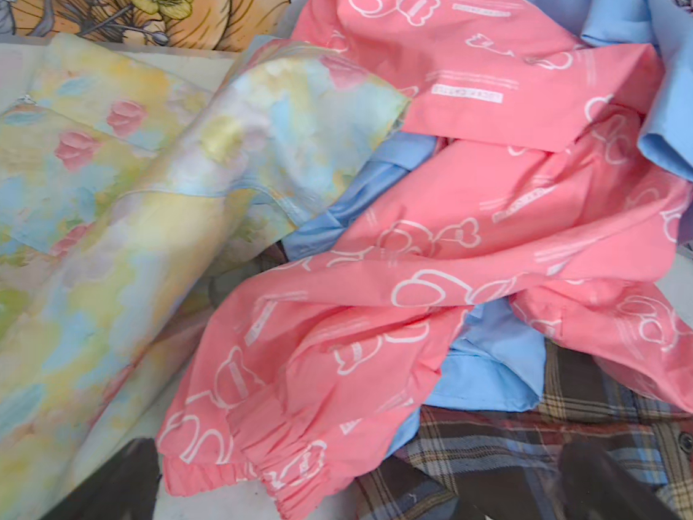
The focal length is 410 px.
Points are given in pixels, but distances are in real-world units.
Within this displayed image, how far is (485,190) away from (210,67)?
296 mm

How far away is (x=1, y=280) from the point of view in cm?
26.9

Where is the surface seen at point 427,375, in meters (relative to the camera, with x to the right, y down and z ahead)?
(0.045, 0.059, 0.233)

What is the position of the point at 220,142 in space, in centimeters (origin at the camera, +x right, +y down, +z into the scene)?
(-5.8, -5.1, 19.2)

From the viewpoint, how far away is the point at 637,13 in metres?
0.270

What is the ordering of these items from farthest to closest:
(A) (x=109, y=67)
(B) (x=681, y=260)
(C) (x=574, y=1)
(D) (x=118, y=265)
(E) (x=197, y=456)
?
1. (B) (x=681, y=260)
2. (A) (x=109, y=67)
3. (C) (x=574, y=1)
4. (E) (x=197, y=456)
5. (D) (x=118, y=265)

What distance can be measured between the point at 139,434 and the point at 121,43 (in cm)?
35.4

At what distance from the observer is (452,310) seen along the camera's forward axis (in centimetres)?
25.0

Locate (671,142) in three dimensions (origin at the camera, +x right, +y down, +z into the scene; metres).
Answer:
(0.168, -0.057, 0.203)

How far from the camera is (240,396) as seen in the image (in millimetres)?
229

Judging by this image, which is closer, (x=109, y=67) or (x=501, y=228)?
(x=501, y=228)

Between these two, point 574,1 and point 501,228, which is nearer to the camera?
point 501,228

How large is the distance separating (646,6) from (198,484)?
40.7 cm

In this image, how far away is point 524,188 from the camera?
240 millimetres

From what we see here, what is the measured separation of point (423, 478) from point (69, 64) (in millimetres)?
392

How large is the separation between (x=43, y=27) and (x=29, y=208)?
0.687 ft

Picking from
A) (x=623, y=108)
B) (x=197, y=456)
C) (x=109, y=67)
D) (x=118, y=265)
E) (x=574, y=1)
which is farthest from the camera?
(x=109, y=67)

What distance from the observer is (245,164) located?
0.207 m

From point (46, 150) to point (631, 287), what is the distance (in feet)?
1.429

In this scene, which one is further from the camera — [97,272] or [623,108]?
[623,108]

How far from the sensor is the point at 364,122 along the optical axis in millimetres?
205

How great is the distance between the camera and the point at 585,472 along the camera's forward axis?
8.7 cm

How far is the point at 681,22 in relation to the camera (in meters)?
0.243
